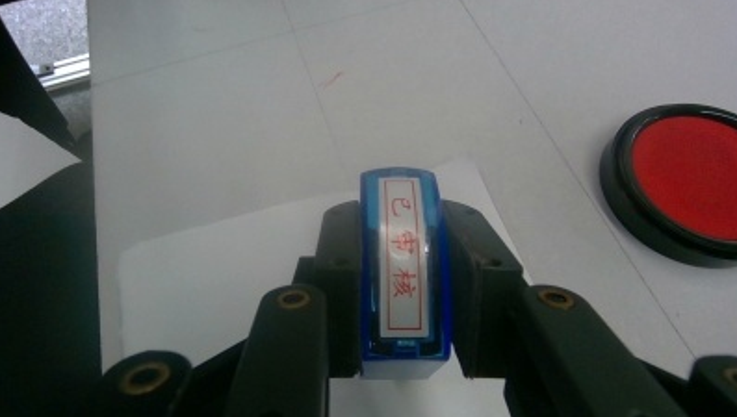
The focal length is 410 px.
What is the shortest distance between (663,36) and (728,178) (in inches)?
3.61

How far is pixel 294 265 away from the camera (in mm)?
157

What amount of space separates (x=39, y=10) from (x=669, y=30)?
64.61 inches

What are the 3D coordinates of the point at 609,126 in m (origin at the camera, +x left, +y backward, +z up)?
(-0.109, -0.183, 0.037)

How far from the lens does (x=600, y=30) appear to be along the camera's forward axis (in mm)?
208

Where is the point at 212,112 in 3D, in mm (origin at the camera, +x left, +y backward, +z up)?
(75, -192, 46)

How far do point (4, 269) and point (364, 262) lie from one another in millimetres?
176

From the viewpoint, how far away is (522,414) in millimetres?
70

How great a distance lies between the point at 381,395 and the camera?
137mm

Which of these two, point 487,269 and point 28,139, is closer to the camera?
point 487,269

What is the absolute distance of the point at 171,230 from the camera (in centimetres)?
16.6

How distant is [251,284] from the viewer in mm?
154

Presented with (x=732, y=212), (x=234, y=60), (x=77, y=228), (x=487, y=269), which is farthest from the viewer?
(x=234, y=60)

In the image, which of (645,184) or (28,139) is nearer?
(645,184)

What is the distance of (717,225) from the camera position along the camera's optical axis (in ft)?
0.48

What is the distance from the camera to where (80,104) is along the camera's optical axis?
3.505 ft

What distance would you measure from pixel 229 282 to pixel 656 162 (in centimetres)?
17.4
